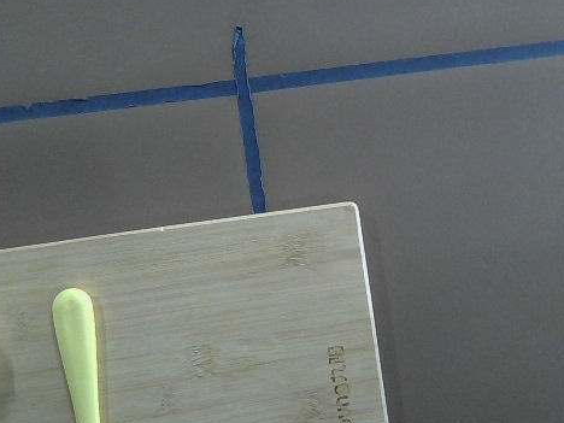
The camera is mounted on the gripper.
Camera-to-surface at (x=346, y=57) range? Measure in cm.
Estimated at 36.2 cm.
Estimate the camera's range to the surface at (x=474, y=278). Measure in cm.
36.3 cm or so.
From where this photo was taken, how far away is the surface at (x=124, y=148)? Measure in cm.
Roughly 35.6 cm from the viewpoint.
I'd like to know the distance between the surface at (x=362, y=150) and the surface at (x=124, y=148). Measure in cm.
They're about 15.1 cm apart.
